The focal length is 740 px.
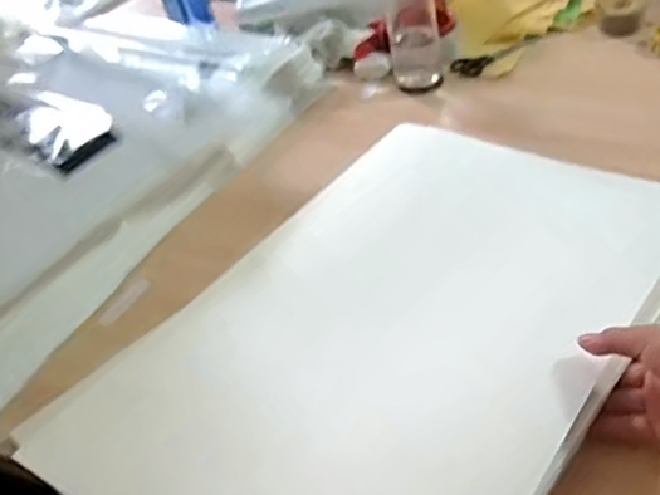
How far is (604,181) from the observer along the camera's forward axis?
0.717 meters

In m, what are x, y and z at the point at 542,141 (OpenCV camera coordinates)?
(0.257, -0.128, 0.863)

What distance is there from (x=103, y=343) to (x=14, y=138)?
0.227 metres

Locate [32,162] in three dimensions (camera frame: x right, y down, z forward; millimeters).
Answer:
(-278, -83, 784)

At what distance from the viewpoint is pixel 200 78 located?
39.03 inches

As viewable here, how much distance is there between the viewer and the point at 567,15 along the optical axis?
105.3 centimetres

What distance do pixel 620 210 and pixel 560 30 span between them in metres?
0.463

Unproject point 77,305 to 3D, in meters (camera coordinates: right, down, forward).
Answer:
(-0.229, 0.054, 0.759)

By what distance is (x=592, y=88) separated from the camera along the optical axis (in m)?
0.908

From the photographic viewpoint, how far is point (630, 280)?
65.0cm

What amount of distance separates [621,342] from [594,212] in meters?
0.218

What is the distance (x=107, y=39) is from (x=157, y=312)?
520 mm

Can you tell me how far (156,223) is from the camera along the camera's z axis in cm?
79.6

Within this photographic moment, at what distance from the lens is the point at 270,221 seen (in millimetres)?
849

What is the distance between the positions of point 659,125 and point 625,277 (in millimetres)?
277

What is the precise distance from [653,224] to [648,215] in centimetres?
1.1

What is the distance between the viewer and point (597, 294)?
655mm

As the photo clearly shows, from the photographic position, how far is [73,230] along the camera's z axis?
763mm
